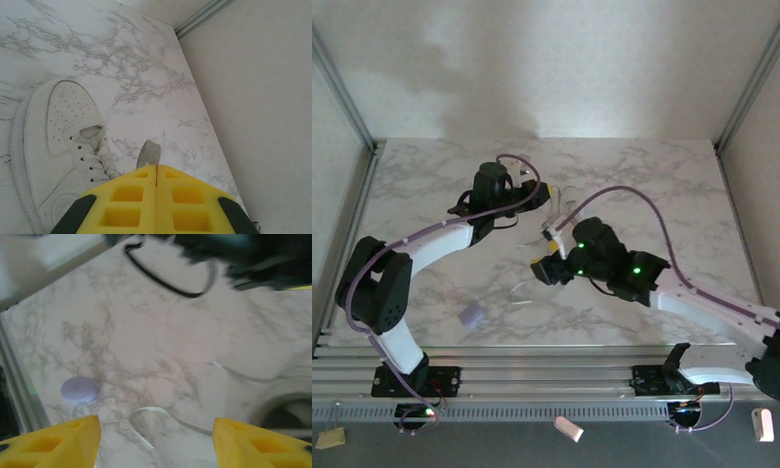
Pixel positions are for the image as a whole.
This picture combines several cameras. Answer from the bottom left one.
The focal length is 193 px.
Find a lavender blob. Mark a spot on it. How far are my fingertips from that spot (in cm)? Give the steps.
Where the fingertips would meet: pixel (157, 426), depth ≈ 9.3 cm
Lavender blob: pixel (79, 389), depth ≈ 31.7 cm
Ahead = object depth - fingertip depth = 31.7 - 9.3 = 22.4 cm
Right of the fingertips ≈ -12.8 cm
Down from the fingertips ≈ 2.5 cm
Distance = sqrt(ahead^2 + right^2 + down^2) = sqrt(22.4^2 + (-12.8)^2 + 2.5^2) = 25.9 cm
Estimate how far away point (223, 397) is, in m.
0.298
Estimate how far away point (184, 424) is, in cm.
28.8
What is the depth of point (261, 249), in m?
0.114
